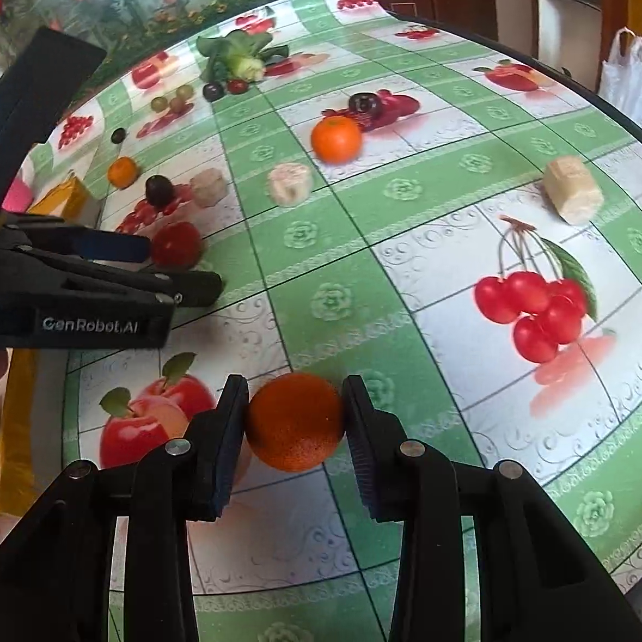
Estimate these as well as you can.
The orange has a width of 3.1 cm.
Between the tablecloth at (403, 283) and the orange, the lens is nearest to the orange.
